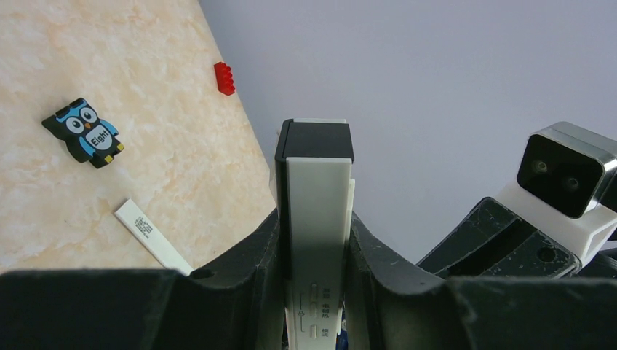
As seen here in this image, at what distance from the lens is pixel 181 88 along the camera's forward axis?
0.547 meters

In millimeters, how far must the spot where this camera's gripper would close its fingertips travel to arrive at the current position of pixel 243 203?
483

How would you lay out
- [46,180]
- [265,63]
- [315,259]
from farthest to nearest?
[265,63] > [46,180] > [315,259]

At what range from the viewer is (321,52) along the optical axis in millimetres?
712

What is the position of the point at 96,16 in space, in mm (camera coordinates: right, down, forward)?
(-297, -216, 425)

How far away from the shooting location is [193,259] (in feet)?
1.480

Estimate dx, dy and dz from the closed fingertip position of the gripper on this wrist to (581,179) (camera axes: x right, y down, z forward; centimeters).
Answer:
(14.1, -1.7, 1.5)

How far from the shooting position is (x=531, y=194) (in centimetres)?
18.9

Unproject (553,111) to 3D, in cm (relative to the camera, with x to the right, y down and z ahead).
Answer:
(49.2, -12.9, 63.8)

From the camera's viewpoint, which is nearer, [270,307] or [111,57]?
[270,307]

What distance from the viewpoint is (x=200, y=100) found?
1.927ft

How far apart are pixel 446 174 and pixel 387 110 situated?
0.659ft

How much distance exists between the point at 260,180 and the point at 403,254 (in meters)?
0.409

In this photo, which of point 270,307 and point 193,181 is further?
point 193,181

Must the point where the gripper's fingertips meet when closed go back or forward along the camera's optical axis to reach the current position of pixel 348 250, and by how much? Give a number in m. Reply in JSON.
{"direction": "back", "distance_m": 0.048}

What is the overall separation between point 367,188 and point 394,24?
371mm

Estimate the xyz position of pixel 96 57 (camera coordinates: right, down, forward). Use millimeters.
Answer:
(-283, -153, 405)

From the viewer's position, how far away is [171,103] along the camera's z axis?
51.1 cm

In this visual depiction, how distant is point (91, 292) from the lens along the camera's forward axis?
0.032m

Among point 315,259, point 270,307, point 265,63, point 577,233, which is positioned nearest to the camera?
point 270,307

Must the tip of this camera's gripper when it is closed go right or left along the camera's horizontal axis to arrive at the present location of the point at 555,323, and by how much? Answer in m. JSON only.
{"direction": "right", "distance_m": 0.023}

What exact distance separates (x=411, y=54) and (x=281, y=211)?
66.9 centimetres

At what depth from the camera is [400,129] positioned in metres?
0.718

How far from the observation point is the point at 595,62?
598 millimetres

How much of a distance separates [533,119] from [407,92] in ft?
0.869

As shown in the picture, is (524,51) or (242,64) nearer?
(524,51)

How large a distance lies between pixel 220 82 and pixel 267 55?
14.9cm
